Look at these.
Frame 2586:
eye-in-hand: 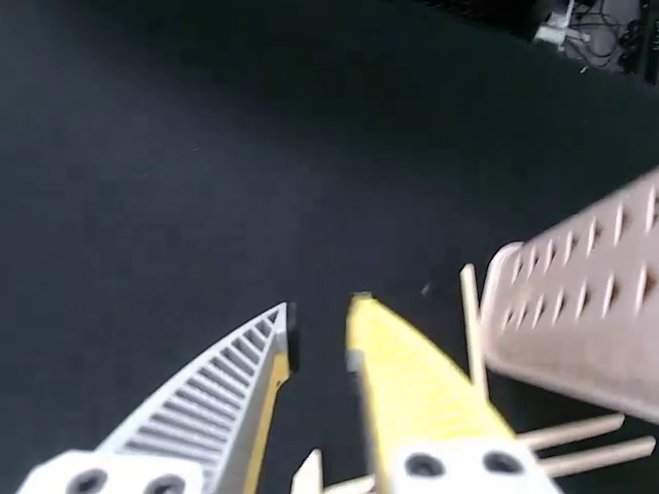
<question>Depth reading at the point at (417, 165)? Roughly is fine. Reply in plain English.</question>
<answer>I'd estimate 27 centimeters.</answer>
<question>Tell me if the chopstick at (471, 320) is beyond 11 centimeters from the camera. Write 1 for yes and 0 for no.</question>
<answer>1</answer>
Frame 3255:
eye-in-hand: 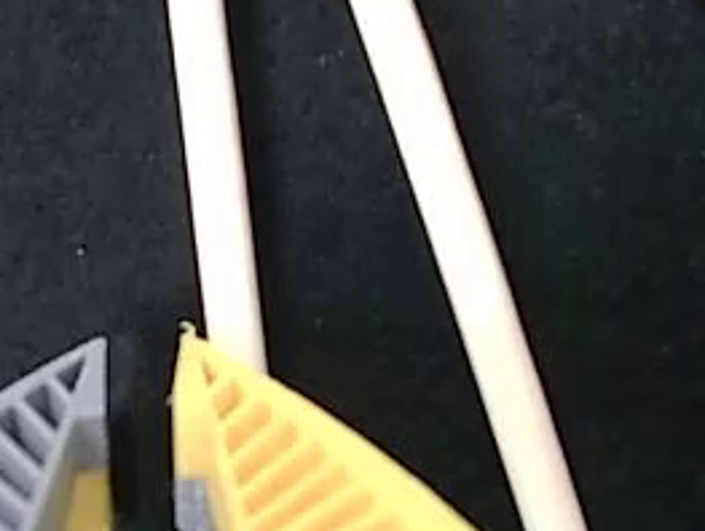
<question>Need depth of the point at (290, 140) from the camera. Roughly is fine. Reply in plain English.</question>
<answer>Close to 13 centimeters.</answer>
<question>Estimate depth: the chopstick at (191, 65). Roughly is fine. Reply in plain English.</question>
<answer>Looks like 12 centimeters.</answer>
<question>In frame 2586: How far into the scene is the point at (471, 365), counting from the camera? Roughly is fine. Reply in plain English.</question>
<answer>About 25 centimeters.</answer>
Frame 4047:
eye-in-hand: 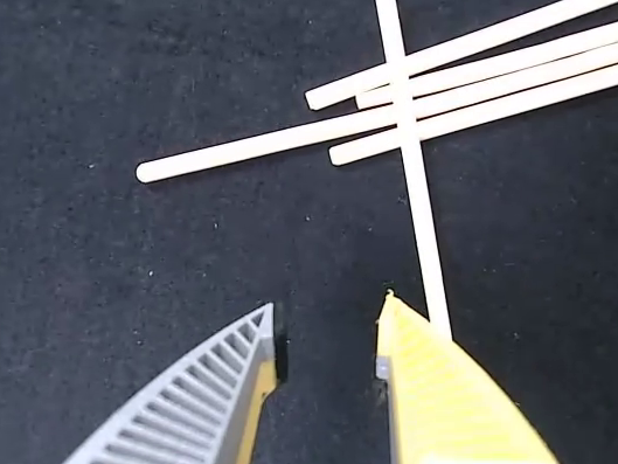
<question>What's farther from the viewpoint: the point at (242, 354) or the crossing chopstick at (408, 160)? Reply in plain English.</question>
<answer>My answer is the crossing chopstick at (408, 160).</answer>
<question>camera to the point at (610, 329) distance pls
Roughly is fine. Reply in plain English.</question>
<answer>Estimated at 15 centimeters.</answer>
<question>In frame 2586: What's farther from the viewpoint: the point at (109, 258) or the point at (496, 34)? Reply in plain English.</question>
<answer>The point at (496, 34) is further.</answer>
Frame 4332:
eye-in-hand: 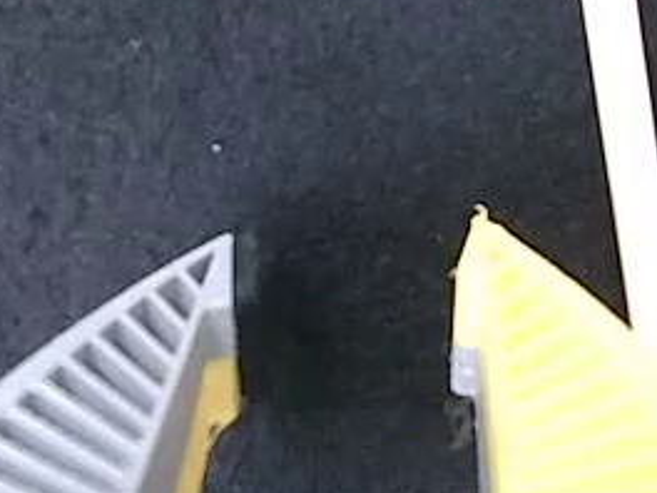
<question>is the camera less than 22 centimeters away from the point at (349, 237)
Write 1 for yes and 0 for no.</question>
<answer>1</answer>
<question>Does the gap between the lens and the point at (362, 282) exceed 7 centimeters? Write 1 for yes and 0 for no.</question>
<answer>1</answer>
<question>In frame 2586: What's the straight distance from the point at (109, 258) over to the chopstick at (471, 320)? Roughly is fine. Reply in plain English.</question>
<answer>Close to 20 centimeters.</answer>
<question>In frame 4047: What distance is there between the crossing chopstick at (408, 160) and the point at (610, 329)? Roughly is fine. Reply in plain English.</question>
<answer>About 7 centimeters.</answer>
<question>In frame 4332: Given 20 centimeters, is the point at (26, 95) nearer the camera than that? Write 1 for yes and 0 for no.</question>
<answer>1</answer>
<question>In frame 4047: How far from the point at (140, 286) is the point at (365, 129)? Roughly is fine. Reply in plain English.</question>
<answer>Estimated: 8 centimeters.</answer>
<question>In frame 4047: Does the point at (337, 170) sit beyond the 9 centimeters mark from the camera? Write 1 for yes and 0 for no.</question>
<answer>1</answer>
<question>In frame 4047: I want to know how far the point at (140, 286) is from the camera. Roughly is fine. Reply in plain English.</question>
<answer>16 centimeters.</answer>
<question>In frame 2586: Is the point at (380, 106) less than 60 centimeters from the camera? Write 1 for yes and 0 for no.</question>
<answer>1</answer>
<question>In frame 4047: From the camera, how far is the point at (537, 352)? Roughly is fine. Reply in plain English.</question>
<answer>About 15 centimeters from the camera.</answer>
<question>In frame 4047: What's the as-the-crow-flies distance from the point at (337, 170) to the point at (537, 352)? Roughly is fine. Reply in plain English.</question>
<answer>My estimate is 8 centimeters.</answer>
